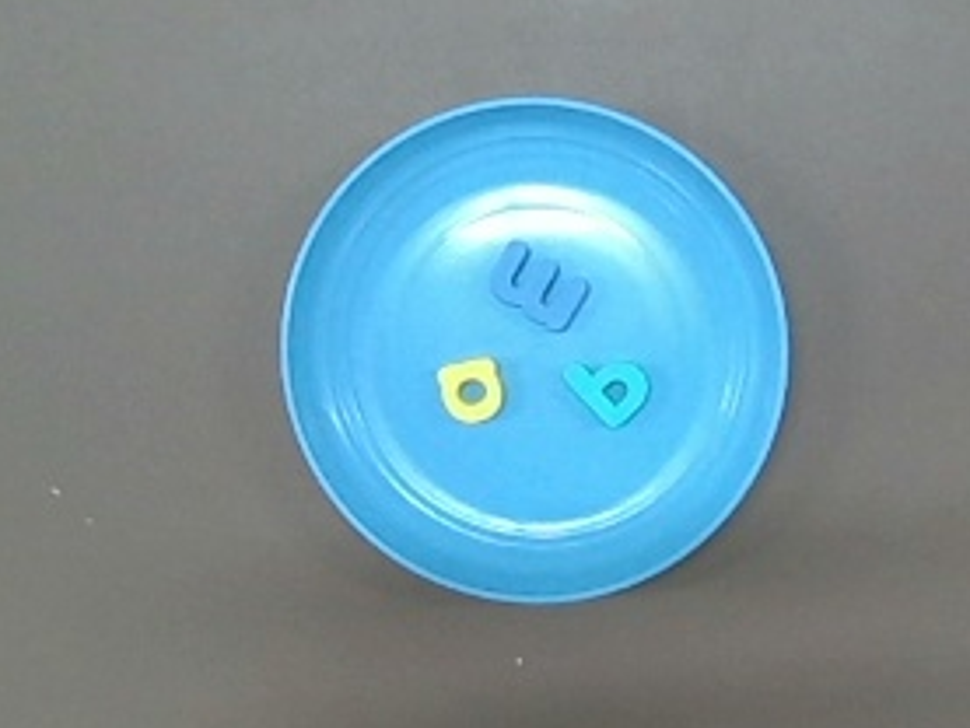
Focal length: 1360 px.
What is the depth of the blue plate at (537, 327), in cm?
53.1
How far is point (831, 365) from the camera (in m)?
0.55
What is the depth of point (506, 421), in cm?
55.0
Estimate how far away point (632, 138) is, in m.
0.52
